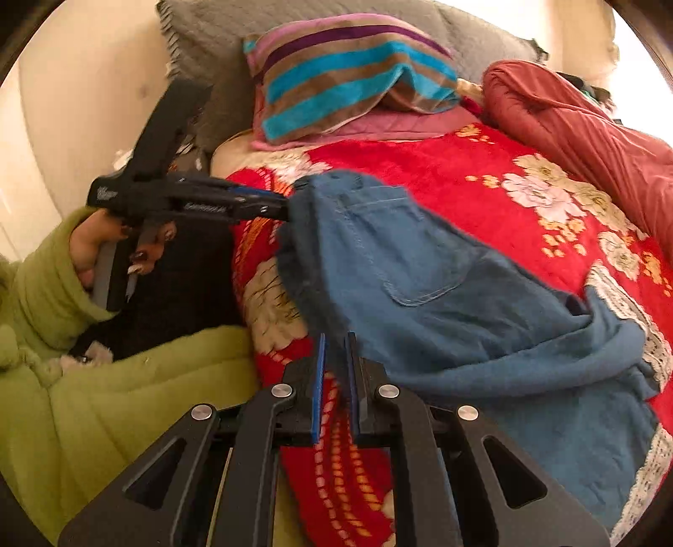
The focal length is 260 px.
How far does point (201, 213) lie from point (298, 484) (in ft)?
0.617

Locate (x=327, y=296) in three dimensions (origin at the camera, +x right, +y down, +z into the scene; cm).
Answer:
(-0.4, 1.3, 17.0)

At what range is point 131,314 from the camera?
20.1 cm

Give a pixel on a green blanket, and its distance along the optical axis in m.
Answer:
(126, 400), 0.126 m

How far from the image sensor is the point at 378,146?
44.3cm

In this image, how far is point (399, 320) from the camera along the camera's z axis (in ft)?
0.537

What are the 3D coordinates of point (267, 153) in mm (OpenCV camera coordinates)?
(-136, -255, 479)

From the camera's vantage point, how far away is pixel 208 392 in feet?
0.533

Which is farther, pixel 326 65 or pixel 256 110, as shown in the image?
pixel 256 110

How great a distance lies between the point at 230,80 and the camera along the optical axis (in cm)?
53.7

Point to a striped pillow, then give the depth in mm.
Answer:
(345, 76), 441 mm

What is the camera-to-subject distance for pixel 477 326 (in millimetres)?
152

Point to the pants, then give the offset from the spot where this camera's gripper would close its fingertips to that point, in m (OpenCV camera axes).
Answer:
[421, 269], offset (0.069, -0.042, 0.069)

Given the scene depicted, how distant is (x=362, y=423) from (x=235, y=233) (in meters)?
0.291

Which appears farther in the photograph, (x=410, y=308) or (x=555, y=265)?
(x=555, y=265)

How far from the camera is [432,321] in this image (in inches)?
6.34

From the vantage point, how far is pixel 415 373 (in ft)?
0.465

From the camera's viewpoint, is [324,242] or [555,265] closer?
[324,242]

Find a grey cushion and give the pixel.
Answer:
[210,42]

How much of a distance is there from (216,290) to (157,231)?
92 millimetres

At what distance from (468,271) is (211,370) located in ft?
0.719
